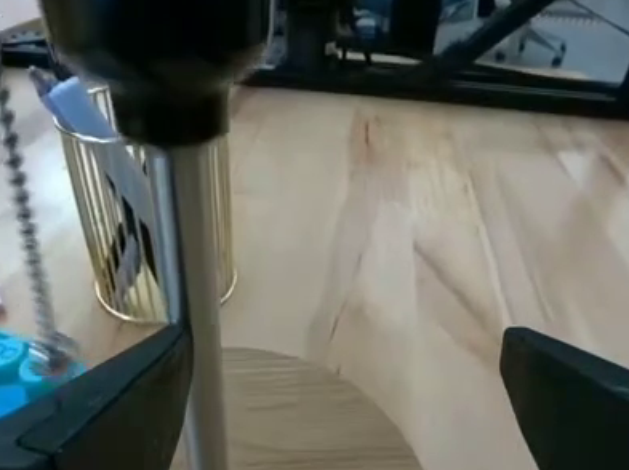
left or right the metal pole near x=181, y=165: Left.
